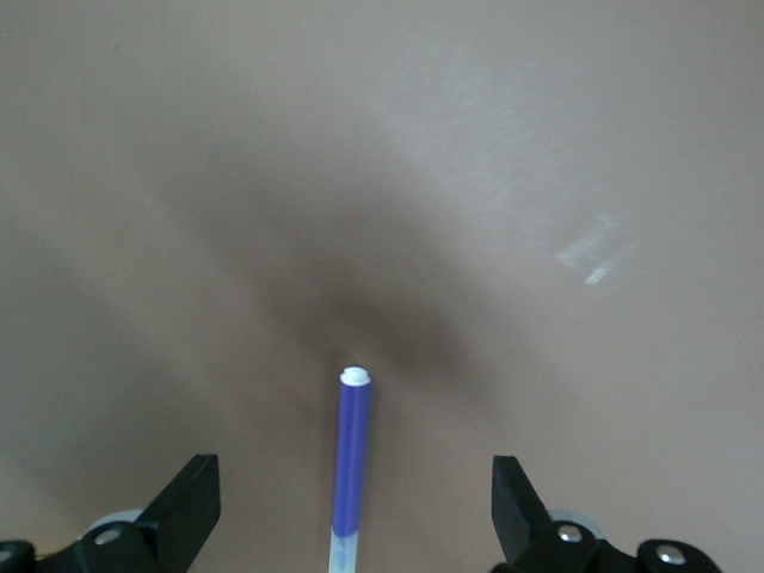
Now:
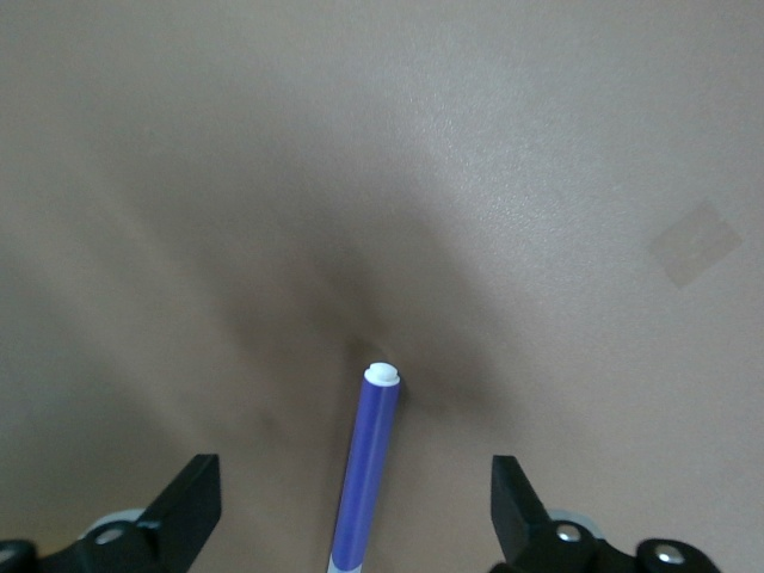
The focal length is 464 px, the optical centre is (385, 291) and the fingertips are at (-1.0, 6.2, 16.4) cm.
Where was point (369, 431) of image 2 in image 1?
[349, 426]
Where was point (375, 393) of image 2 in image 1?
[350, 392]
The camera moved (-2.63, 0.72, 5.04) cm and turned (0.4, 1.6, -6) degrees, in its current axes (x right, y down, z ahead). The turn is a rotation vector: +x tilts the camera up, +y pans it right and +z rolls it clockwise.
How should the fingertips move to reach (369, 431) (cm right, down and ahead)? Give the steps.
In image 1: (349, 426)
Lens distortion: small
With the camera's turn undone = (349, 426) rotated by (-0.4, -1.6, 6) degrees = (322, 425)
Parallax in x = 322 − 369 = -47 px
Pixels from centre = 322 − 385 = -63 px
Depth = (focal length × move right − pixels from centre × move ahead) / parallax = (464 × (-2.63) − (-63) × 5.04) / (-47) = (-1220.32 − (-317.52)) / (-47) = -902.8 / (-47) = 19.2 cm
Right of the camera = (x − centre x) × depth / focal length = (369 − 385) × 19.2 / 464 = -0.7 cm
Down from the camera = (y − centre y) × depth / focal length = (431 − 291) × 19.2 / 464 = 5.8 cm
Offset = (right, down, depth) − fingertips = (-0.7, 5.8, 19.2) − (-1.0, 6.2, 16.4) = (0.3, -0.4, 2.8) cm
Between the fingers? no
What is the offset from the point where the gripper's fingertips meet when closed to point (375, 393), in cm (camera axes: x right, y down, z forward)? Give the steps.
In image 1: (350, 392)
Lens distortion: small
With the camera's turn undone = (350, 392) rotated by (-0.4, -1.6, 6) degrees = (326, 391)
Parallax in x = 326 − 375 = -49 px
Pixels from centre = 326 − 385 = -59 px
Depth = (focal length × move right − pixels from centre × move ahead) / parallax = (464 × (-2.63) − (-59) × 5.04) / (-49) = (-1220.32 − (-297.36)) / (-49) = -922.96 / (-49) = 18.8 cm
Right of the camera = (x − centre x) × depth / focal length = (375 − 385) × 18.8 / 464 = -0.4 cm
Down from the camera = (y − centre y) × depth / focal length = (393 − 291) × 18.8 / 464 = 4.1 cm
Offset = (right, down, depth) − fingertips = (-0.4, 4.1, 18.8) − (-1.0, 6.2, 16.4) = (0.6, -2.1, 2.4) cm
Between the fingers? no
